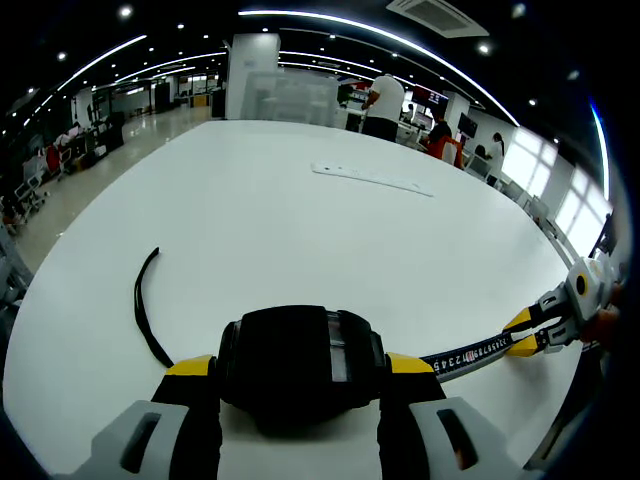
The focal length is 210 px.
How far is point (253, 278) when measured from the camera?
0.192 meters

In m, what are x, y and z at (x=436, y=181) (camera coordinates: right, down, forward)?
(0.390, -0.218, 0.533)

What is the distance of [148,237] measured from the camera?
8.10 inches

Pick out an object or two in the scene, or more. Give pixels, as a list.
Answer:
- black cord [141, 314]

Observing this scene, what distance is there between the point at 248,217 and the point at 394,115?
10.809 ft

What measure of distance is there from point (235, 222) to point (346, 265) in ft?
0.461

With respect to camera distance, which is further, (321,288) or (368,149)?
(368,149)

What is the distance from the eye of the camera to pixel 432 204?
0.387 m

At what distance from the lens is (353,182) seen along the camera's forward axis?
38.1cm

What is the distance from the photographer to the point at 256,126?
0.665 m

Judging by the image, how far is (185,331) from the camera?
5.57 inches

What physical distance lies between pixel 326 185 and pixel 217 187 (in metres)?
0.182

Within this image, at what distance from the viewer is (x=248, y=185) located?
317 millimetres

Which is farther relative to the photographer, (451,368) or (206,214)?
(206,214)

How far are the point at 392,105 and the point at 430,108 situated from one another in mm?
1869

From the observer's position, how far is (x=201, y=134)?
0.545 metres

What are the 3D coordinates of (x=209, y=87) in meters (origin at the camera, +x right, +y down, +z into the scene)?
(-2.534, -4.250, 3.742)

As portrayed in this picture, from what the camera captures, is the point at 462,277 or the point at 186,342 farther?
the point at 462,277
